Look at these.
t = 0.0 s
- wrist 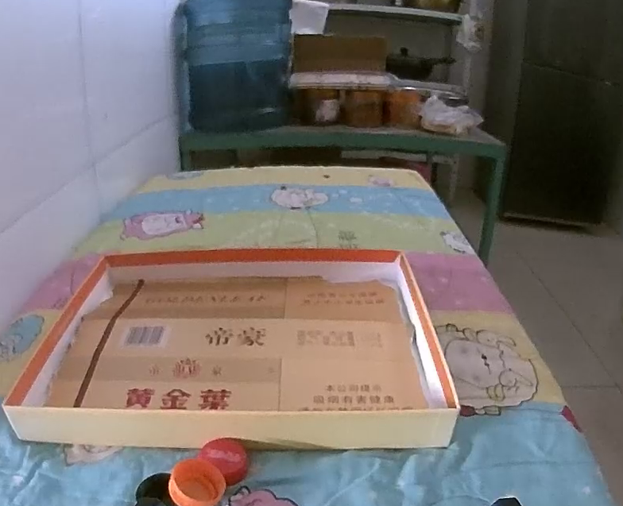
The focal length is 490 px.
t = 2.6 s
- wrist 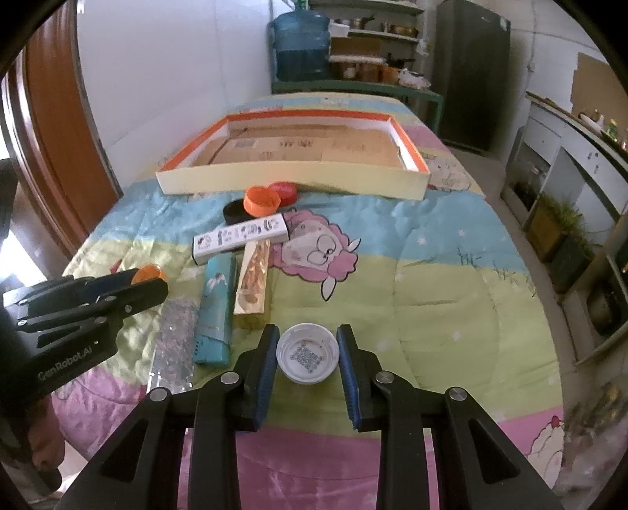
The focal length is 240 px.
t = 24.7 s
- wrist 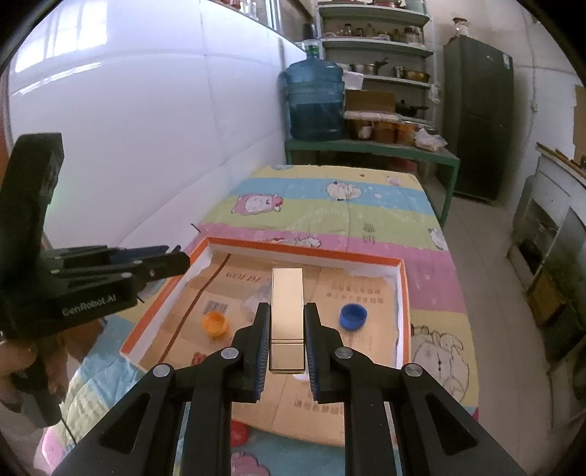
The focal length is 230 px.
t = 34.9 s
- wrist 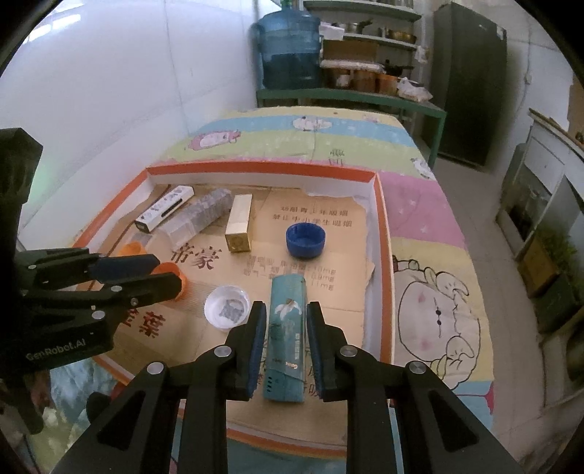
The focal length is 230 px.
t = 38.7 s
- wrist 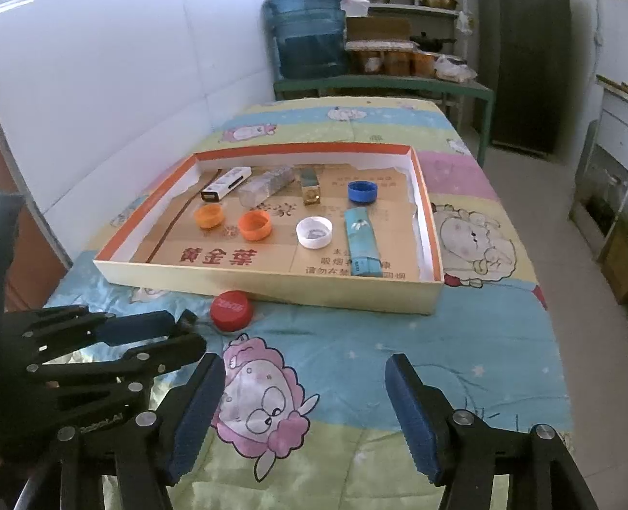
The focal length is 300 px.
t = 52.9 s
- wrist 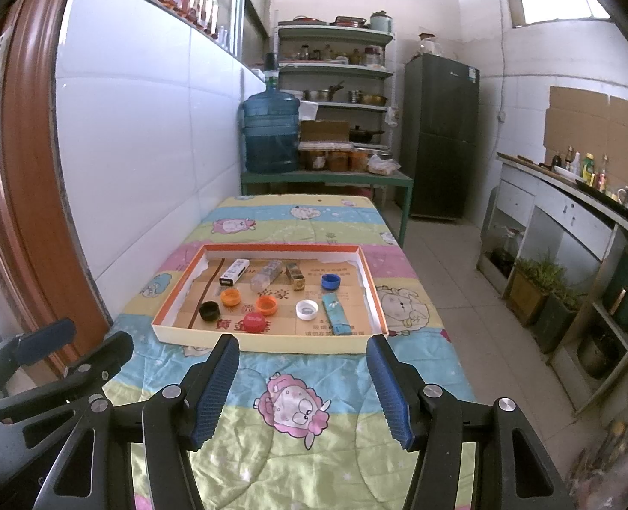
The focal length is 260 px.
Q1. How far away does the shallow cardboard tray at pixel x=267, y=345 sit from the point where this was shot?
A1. 30 centimeters.

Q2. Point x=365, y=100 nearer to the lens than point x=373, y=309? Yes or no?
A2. No.

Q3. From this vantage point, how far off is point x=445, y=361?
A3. 29 centimeters.

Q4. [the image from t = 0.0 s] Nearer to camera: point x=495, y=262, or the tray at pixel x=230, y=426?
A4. The tray at pixel x=230, y=426.

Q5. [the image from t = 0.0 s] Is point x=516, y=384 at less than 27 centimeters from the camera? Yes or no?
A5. No.

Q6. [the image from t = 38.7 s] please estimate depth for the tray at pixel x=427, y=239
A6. 23 centimeters.

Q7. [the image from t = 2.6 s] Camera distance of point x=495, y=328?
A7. 13 centimeters.

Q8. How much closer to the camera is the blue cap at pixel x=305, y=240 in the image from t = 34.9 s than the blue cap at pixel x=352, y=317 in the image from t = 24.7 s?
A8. 6 centimeters.

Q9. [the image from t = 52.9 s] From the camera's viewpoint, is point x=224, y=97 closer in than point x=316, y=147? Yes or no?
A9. Yes.

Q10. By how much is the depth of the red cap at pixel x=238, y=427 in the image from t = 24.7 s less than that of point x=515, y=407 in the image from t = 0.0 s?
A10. 17 centimeters.

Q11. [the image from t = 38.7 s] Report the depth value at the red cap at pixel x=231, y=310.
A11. 20 centimeters.

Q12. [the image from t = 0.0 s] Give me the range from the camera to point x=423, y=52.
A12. 233 centimeters.

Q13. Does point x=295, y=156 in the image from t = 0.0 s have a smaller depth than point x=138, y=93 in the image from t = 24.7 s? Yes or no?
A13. No.

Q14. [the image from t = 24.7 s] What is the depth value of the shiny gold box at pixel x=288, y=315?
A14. 11 centimeters.

